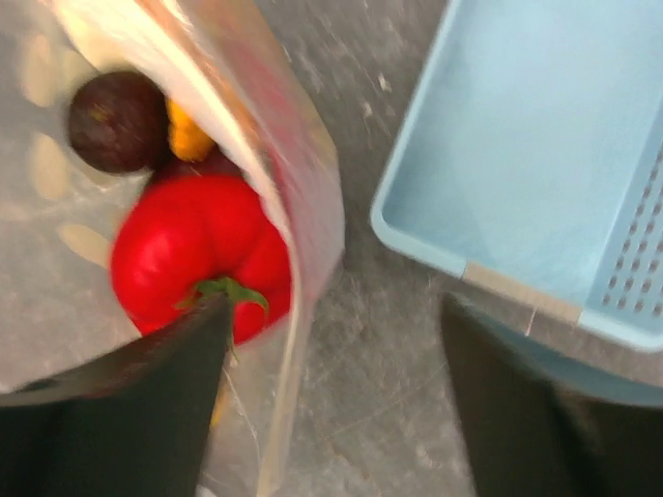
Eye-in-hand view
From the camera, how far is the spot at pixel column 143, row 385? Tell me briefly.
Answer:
Estimated at 83 mm.
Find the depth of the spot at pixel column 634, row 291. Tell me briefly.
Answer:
About 312 mm.
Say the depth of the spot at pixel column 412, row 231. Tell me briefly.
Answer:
Estimated at 346 mm.
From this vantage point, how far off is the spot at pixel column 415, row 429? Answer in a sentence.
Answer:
That's 347 mm.
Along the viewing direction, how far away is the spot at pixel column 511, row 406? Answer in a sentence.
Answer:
It's about 88 mm away.
